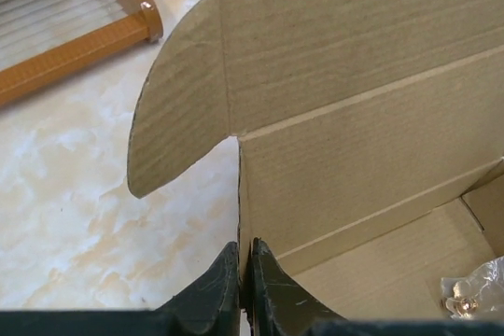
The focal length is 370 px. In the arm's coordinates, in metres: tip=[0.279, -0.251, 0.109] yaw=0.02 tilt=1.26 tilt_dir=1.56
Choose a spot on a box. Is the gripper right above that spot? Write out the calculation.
Box: pixel (374, 99)
Where the gripper would land: (234, 288)
Offset right in the picture ≈ 0.044 m
Offset up in the picture ≈ 0.047 m
Picture right, in the arm's axes = (cos(yaw), sin(yaw)) = (cos(0.02), sin(0.02)) = (1.000, 0.020)
Picture up, in the arm's axes = (-sin(yaw), cos(yaw)) = (-0.020, 1.000)
Move = offset right × picture right + offset up × picture up = 0.044 × (1.000, 0.020) + 0.047 × (-0.020, 1.000) = (0.043, 0.048) m
Goal = tip + move = (0.279, -0.251) + (0.043, 0.048) = (0.322, -0.203) m
Distance to move = √(0.043² + 0.048²) = 0.064 m
Lined up (within 0.02 m)? 0.064 ≥ 0.02, so no
